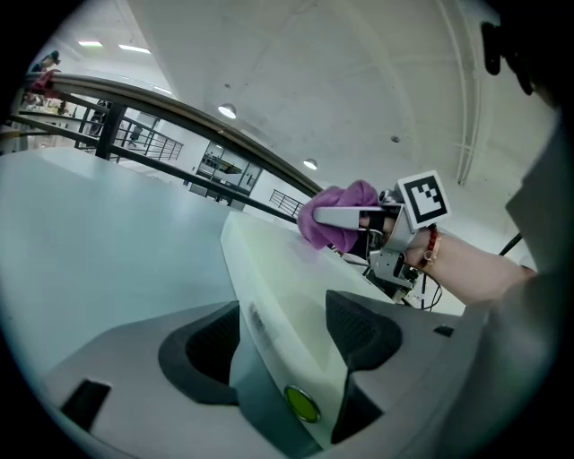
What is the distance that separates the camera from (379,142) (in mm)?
2744

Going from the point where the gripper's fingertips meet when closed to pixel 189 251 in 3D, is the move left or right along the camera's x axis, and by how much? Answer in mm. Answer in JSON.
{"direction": "left", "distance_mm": 153}

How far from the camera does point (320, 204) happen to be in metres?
0.213

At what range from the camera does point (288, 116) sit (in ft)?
10.995

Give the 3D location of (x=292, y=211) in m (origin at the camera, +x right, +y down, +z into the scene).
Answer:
(0.225, -0.843, 6.062)

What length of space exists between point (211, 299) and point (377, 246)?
0.225 meters

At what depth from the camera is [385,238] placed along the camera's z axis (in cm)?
16.5

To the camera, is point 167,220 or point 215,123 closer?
point 167,220

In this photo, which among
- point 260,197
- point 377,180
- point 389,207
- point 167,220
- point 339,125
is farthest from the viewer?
point 260,197

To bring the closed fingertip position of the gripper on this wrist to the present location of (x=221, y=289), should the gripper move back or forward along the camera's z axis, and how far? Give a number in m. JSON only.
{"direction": "forward", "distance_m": 0.040}

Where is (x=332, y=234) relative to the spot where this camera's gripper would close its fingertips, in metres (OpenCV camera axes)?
(0.063, -0.046, 0.100)

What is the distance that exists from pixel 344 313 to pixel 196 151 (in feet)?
23.427

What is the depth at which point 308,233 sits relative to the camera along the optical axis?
0.231 metres

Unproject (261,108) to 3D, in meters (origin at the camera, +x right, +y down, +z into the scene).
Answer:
(-0.817, -3.781, 3.318)

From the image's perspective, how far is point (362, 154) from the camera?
11.296 feet

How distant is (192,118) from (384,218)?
24.56 inches

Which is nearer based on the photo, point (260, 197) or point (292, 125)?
point (292, 125)

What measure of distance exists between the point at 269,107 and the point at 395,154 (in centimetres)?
380.4

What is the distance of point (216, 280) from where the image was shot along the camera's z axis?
0.518ft

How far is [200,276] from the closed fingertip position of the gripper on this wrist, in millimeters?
124

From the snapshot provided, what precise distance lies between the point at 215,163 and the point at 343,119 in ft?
18.919

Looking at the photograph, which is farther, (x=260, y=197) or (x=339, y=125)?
(x=260, y=197)

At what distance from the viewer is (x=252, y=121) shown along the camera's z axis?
161.53 inches

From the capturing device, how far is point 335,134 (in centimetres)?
330.2

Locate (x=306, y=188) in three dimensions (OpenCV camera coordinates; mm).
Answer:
(100, -223, 713)

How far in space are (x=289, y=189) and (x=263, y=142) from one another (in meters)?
2.447

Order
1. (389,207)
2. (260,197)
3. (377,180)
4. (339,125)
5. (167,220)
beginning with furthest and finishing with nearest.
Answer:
1. (260,197)
2. (377,180)
3. (339,125)
4. (167,220)
5. (389,207)
